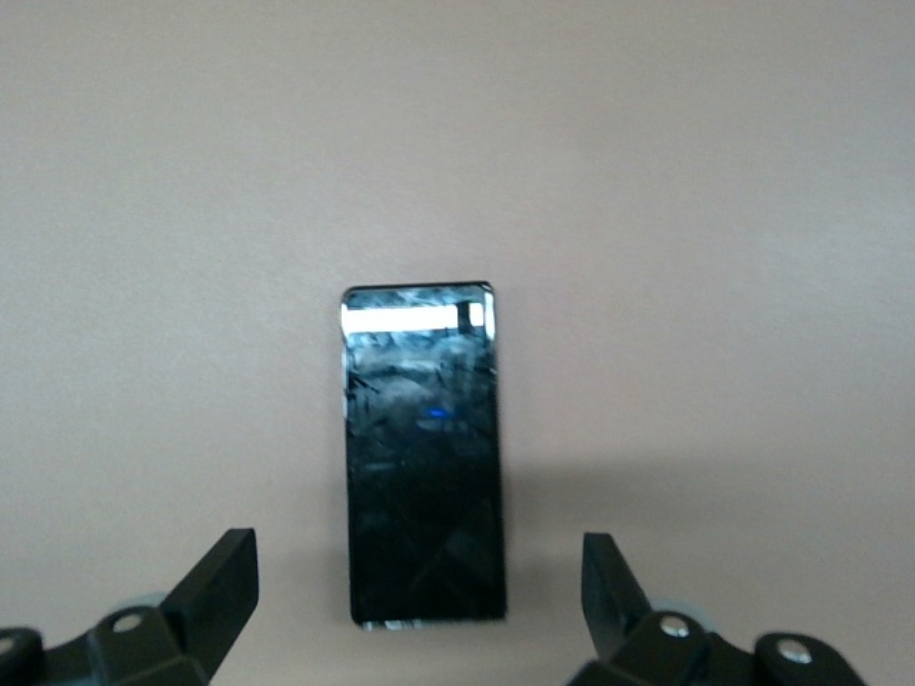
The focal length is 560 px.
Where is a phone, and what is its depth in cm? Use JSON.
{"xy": [423, 475], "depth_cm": 24.9}
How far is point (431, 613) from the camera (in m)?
0.24
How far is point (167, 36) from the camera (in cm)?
27.3
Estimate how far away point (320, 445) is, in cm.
26.3
